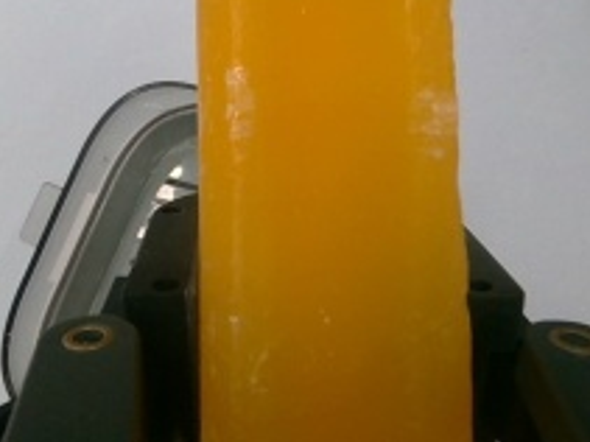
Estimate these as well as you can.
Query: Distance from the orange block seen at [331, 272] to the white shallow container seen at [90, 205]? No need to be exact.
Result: Approximately 16cm
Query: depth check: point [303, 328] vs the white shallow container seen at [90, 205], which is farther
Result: The white shallow container seen at [90, 205]
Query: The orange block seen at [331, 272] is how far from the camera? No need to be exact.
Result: Approximately 7cm
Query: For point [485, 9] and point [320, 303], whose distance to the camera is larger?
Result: Point [485, 9]
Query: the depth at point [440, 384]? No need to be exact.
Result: Approximately 7cm
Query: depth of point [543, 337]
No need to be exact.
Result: Approximately 8cm
